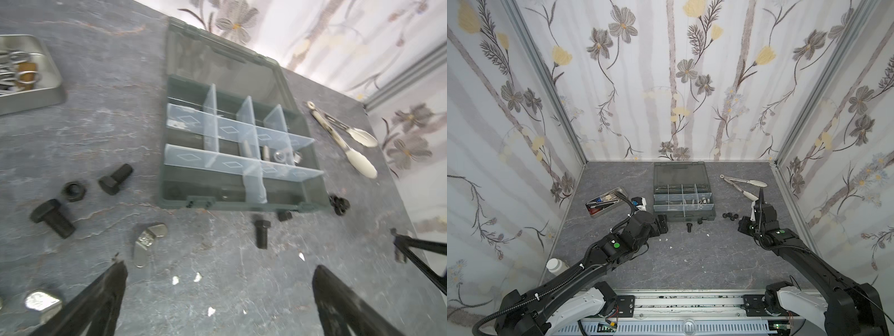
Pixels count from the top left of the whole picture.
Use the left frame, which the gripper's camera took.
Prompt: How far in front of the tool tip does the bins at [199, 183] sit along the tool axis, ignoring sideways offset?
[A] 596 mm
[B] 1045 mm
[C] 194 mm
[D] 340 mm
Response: [C]

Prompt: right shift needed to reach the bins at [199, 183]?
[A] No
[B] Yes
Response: [A]

